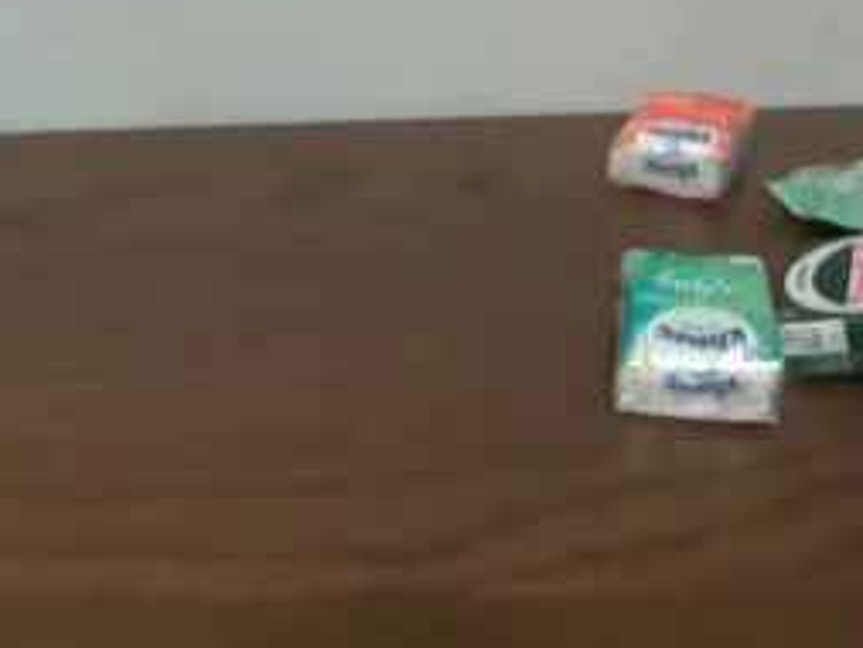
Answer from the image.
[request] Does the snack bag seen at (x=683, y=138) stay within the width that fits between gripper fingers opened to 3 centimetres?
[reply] no
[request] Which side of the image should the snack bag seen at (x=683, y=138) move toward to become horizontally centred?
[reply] left
